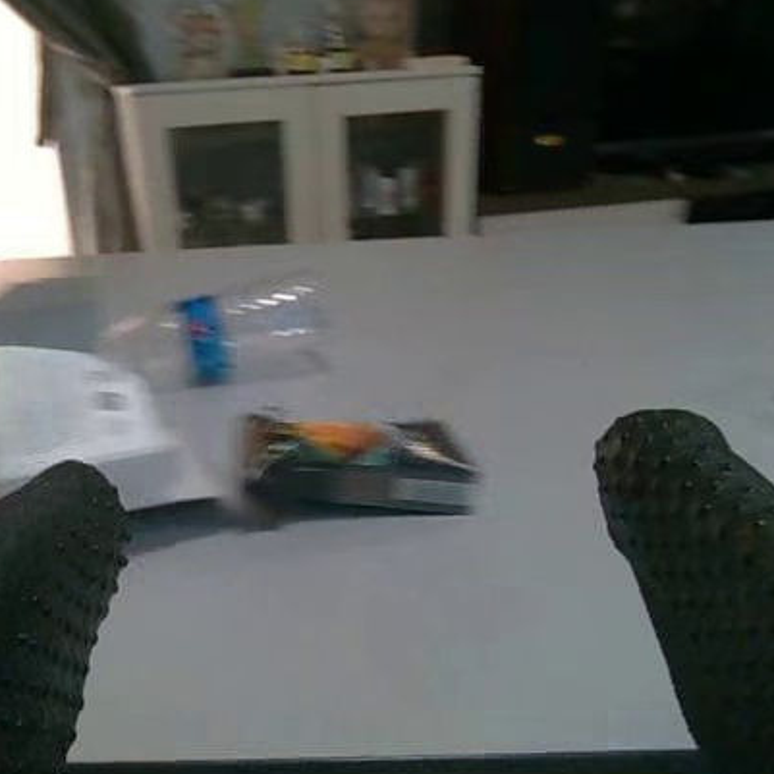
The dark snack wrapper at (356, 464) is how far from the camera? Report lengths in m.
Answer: Close to 0.312 m.
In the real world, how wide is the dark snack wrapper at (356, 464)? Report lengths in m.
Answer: 0.035 m or so.
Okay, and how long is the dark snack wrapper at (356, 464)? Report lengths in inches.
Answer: Probably 3.7 in.
